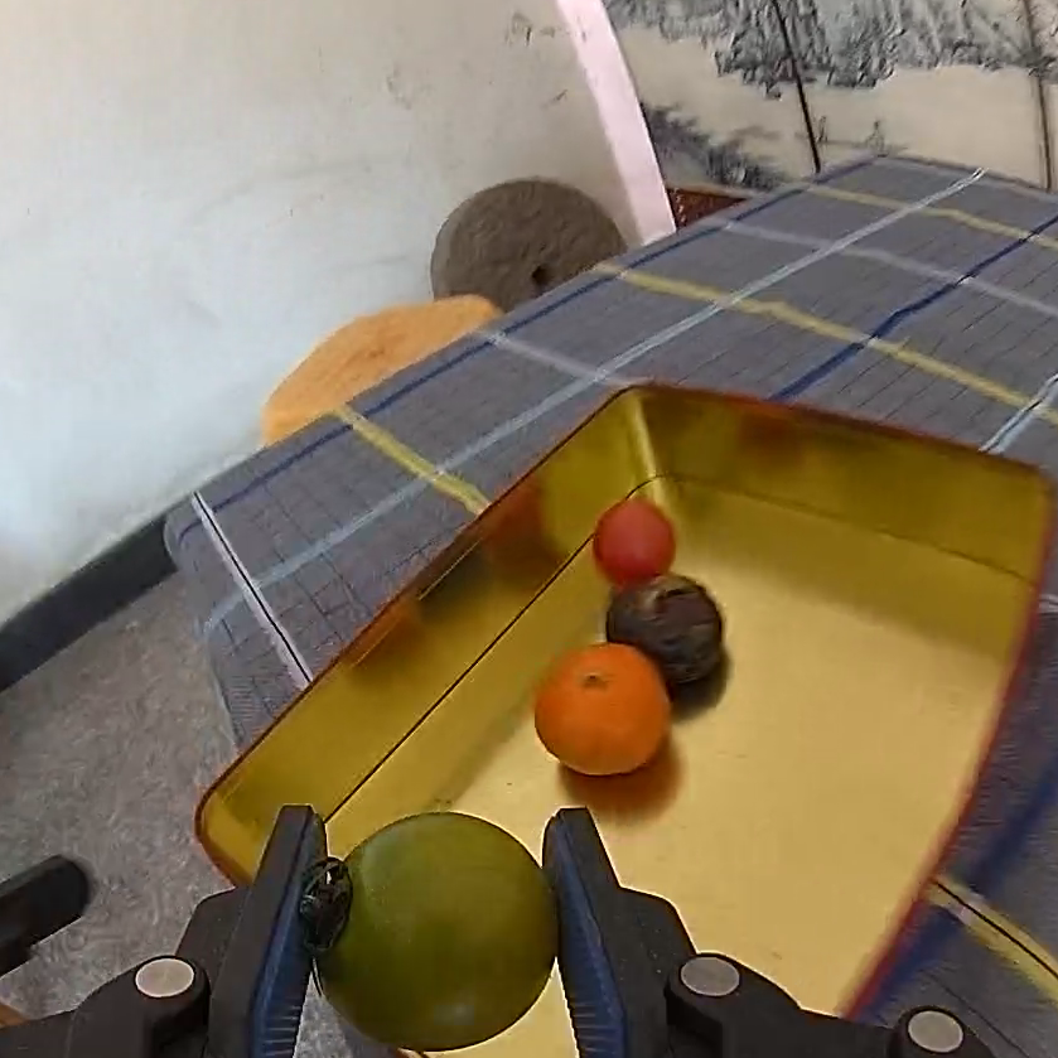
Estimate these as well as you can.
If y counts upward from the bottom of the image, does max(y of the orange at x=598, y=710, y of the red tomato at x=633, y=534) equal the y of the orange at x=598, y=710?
no

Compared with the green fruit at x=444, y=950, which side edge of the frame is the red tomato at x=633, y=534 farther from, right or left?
left

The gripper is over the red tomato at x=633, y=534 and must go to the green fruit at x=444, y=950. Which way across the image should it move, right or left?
left

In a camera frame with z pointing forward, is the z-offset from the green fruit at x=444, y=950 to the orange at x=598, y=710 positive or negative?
positive

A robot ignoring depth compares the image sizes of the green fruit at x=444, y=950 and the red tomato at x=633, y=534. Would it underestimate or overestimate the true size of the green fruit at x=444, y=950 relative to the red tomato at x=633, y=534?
overestimate

